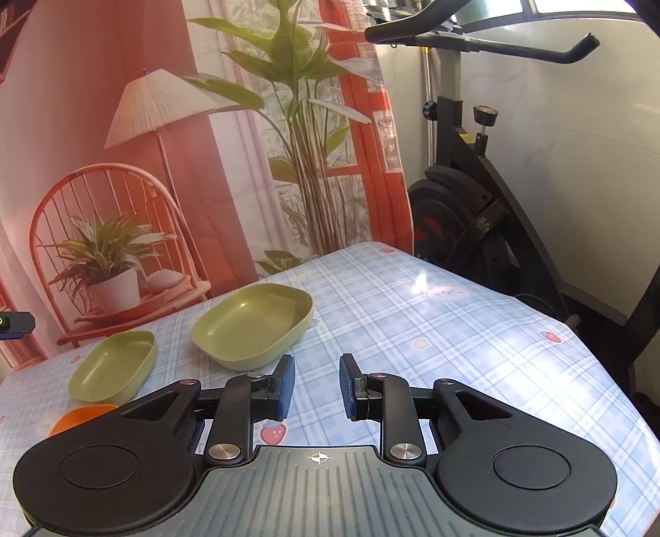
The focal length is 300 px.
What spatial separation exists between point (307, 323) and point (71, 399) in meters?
0.39

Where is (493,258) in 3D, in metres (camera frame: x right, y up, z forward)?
(0.402, 0.068, 0.611)

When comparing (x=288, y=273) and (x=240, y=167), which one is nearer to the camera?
(x=288, y=273)

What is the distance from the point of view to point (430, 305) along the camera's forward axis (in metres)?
0.36

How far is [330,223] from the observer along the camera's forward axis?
27.20 inches

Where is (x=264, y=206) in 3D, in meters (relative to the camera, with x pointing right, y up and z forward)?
(-0.108, 0.174, 0.639)

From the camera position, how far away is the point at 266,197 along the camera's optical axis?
0.63m

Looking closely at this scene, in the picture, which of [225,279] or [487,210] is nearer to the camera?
[487,210]

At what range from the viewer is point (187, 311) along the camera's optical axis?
510mm

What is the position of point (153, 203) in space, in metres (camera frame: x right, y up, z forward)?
(-0.331, 0.175, 0.555)

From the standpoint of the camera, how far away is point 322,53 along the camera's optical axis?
510 millimetres

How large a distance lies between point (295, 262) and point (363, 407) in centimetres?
63.5

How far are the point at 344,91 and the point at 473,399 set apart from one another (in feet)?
2.18

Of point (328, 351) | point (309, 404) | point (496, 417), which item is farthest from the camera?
point (328, 351)

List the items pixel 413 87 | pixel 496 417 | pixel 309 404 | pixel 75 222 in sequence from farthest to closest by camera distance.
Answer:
pixel 413 87, pixel 75 222, pixel 309 404, pixel 496 417

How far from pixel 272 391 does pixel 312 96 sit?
0.63m

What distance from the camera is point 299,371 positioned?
1.059 feet

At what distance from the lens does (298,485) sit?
0.156 ft

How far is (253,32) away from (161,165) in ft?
1.10

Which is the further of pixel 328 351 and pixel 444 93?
pixel 444 93

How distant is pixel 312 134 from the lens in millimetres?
589

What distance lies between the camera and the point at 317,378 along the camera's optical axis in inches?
12.15

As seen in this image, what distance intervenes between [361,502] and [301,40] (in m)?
0.70
